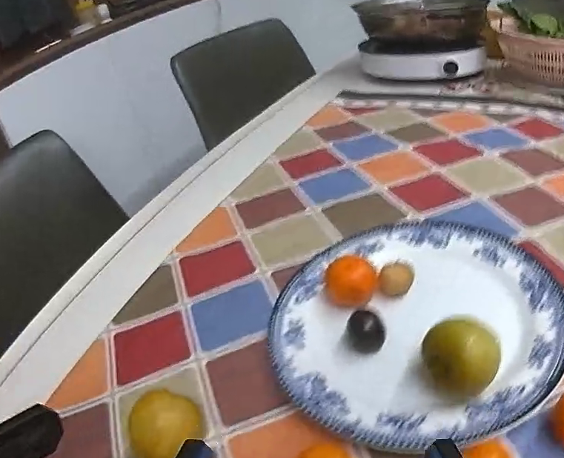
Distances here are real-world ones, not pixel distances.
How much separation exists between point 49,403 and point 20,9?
4.287 ft

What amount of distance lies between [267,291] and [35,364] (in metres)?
0.241

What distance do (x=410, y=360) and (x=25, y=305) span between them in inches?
29.26

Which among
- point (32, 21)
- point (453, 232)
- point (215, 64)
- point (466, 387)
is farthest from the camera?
point (32, 21)

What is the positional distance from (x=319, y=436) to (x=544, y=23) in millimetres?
844

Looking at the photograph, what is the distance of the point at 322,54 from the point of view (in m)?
1.932

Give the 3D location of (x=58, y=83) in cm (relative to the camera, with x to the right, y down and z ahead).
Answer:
(-52.3, -36.6, 95.4)

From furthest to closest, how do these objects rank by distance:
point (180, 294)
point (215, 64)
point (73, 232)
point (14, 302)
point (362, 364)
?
point (215, 64), point (73, 232), point (14, 302), point (180, 294), point (362, 364)

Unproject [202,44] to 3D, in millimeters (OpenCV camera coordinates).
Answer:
(-173, -405, 929)

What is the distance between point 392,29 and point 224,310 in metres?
0.632

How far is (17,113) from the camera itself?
0.875 m

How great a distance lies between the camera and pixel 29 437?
0.120 metres

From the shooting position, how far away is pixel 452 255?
0.360 m

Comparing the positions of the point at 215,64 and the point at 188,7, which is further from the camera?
the point at 188,7

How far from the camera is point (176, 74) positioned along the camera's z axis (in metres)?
0.892

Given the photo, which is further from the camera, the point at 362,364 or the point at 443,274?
the point at 443,274

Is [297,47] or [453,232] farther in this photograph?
[297,47]

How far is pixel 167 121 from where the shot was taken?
1256 millimetres

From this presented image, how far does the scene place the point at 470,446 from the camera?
214mm

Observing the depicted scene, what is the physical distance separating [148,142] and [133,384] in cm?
98.1

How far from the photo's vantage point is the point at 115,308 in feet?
1.385

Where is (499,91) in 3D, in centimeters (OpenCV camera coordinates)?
(36.2, -25.3, 70.1)

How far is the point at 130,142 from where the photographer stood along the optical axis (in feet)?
3.815
